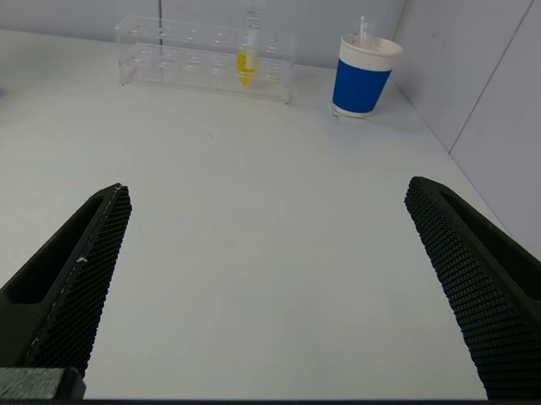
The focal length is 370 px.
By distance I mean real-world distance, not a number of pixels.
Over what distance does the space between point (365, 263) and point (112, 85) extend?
0.40 metres

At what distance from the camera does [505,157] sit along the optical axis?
0.38 meters

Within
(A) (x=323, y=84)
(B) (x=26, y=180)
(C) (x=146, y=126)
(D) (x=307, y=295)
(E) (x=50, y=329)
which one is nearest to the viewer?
(E) (x=50, y=329)

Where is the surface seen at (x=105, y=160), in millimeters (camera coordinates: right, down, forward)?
(-165, -43, 353)

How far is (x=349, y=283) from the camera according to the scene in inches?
11.05

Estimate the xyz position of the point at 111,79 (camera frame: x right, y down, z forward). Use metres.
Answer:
(-0.224, -0.174, 0.500)

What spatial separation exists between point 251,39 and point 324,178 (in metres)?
0.23

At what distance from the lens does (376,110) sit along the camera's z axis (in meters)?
0.55

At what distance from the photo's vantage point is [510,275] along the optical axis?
0.274 ft

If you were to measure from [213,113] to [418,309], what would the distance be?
0.32 metres

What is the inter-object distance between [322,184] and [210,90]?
240 mm

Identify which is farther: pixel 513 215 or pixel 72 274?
pixel 513 215

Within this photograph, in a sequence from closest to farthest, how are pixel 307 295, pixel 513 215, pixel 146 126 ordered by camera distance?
1. pixel 307 295
2. pixel 513 215
3. pixel 146 126

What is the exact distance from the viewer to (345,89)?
1.622 feet

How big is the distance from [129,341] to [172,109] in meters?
0.32

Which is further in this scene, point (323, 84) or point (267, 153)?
point (323, 84)

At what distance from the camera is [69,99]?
1.438 ft

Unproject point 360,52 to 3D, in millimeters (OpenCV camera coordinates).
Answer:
(108, -183, 456)

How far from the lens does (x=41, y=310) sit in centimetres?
7.2

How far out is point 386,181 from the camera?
0.40 meters

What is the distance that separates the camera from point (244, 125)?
45.0 centimetres

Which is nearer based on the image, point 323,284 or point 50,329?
point 50,329

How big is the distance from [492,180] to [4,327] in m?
0.43
